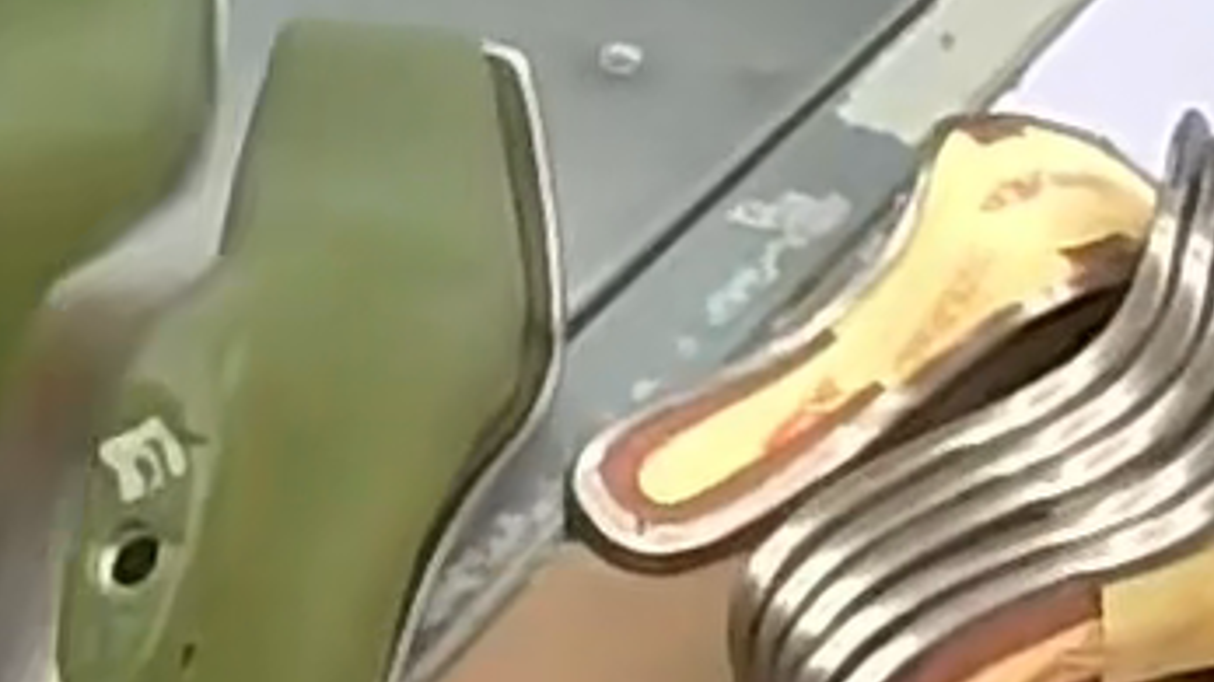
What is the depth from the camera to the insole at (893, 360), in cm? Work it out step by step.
Opposite edges: (625, 565), (1107, 143)
Physical size across the line of sight ≈ 17.6 cm
Size in pixels = √((1107 − 625)² + (565 − 143)²) = 641 px
Focal length ≈ 2260 px
Distance = focal length × physical size ÷ size in pixels = 2260 × 17.6 ÷ 641 = 62.1 cm
